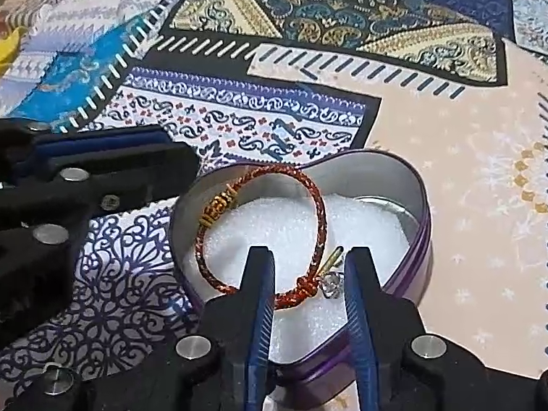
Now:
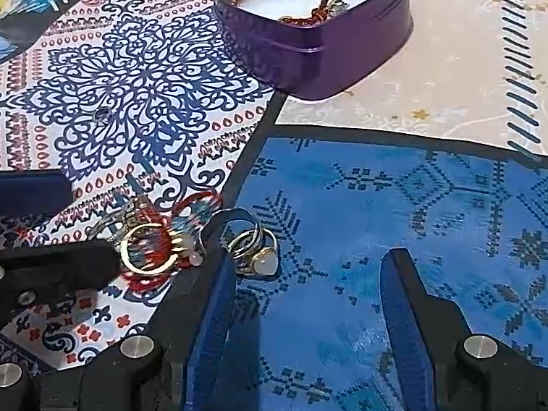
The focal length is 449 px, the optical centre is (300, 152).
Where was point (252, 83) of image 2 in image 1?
hidden
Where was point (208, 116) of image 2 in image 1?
hidden
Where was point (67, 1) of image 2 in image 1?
hidden
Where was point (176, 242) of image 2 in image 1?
out of view
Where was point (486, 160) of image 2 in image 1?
out of view
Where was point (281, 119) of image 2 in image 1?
out of view
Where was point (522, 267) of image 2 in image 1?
out of view
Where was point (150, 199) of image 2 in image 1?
out of view
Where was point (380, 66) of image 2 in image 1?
hidden
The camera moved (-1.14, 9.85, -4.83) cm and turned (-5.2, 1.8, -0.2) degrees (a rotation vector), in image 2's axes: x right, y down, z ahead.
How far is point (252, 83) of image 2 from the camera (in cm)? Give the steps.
Match in image 1: hidden, so can't triangulate
Depth by eye ≈ 20.9 cm
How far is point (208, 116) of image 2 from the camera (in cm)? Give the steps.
Match in image 1: hidden, so can't triangulate
Depth by eye ≈ 19.6 cm
